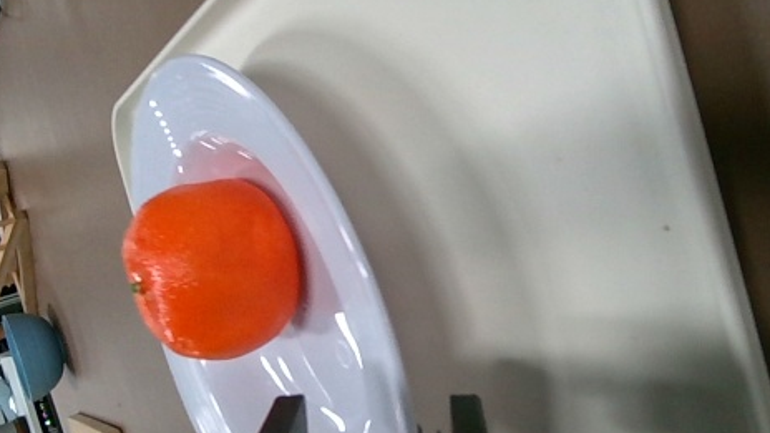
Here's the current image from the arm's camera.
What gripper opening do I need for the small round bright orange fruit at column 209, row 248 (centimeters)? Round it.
roughly 6 centimeters
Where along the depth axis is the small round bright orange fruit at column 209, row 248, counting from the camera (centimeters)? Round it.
It's about 23 centimeters away.
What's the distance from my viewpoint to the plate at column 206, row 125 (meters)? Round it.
Depth: 0.24 meters.
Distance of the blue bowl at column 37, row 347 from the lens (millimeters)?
Somewhere near 891 millimeters.
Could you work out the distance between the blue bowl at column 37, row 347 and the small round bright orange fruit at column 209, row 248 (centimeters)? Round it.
Roughly 83 centimeters.
